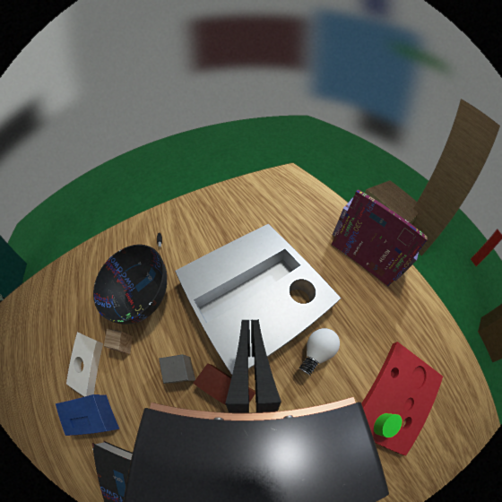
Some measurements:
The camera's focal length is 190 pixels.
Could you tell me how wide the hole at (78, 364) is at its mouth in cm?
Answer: 2.4 cm.
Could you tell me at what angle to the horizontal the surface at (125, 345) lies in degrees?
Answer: 90 degrees.
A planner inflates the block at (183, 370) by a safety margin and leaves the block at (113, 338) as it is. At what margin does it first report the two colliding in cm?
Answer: 5.8 cm.
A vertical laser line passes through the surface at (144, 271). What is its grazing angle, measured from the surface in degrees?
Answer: 50 degrees.
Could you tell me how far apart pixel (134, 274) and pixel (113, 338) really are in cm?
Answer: 10.5 cm.
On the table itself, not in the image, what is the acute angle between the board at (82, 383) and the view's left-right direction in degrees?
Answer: 87 degrees.
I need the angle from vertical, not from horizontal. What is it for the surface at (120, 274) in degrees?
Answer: 39 degrees.
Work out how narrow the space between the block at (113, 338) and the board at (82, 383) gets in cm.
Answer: 2.7 cm.
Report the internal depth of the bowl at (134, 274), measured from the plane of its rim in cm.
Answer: 4.3 cm.
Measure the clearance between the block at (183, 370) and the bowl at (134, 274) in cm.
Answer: 4.9 cm.
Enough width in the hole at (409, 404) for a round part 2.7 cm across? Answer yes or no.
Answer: No.
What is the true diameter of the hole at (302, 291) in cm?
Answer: 3.3 cm.
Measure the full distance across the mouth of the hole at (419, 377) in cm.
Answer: 3.3 cm.
